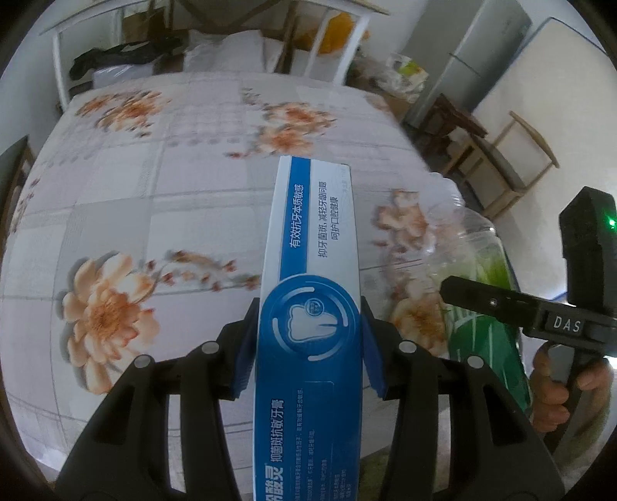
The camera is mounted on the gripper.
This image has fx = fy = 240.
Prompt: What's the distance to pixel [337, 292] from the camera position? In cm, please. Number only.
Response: 10.8

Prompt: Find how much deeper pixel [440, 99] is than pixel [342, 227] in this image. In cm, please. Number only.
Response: 105.0

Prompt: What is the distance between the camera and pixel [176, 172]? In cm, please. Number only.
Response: 20.6

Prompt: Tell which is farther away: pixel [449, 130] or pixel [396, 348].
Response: pixel [449, 130]

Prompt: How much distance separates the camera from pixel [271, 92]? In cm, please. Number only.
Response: 34.8

